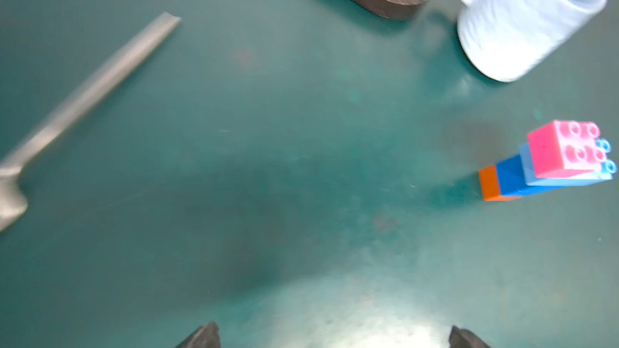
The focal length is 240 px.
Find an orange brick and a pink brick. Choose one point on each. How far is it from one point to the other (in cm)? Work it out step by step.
Orange brick: pixel (486, 174), depth ≈ 24.5 cm
Pink brick: pixel (565, 153), depth ≈ 15.9 cm
Difference across the image ≈ 0.2 cm
Depth difference = 24.5 − 15.9 = 8.6 cm
Total distance = √(difference across the image² + depth difference²) = √(0.2² + 8.6²) = 8.6 cm
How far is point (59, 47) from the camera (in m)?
0.18
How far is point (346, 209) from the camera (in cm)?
21.0
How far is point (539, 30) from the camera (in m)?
0.21
